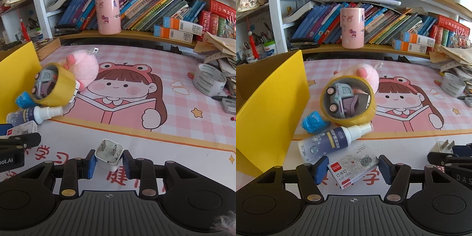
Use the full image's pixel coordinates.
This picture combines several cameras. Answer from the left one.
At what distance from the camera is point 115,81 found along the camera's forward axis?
0.29m

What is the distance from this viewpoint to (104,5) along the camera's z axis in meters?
0.34

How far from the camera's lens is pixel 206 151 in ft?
0.59

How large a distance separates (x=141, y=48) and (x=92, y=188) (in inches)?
17.46

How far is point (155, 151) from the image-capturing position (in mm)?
187

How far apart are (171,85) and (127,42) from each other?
1.060 feet

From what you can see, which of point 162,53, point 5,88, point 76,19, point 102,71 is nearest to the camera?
point 5,88

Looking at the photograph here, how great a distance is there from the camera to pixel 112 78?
0.30 m

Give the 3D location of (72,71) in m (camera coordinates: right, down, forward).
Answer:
(-0.090, -0.095, 0.254)

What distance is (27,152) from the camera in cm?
18.6

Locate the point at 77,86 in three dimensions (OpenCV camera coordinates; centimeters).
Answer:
(-7.9, -6.3, 25.7)

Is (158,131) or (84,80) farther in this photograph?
(84,80)

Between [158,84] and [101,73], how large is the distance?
137 mm

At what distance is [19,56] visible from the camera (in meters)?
0.22

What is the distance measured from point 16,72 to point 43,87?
0.333 feet

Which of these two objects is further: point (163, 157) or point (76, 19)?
point (76, 19)

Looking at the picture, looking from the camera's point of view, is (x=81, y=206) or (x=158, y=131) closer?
(x=81, y=206)

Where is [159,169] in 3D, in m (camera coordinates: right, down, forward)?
(0.030, 0.036, 0.088)

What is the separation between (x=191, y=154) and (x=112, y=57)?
1.079ft

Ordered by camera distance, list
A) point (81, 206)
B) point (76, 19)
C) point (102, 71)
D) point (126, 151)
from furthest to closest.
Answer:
1. point (76, 19)
2. point (102, 71)
3. point (126, 151)
4. point (81, 206)

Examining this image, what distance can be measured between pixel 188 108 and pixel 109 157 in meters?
0.19

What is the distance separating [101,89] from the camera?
0.915 ft

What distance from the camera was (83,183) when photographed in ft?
0.52
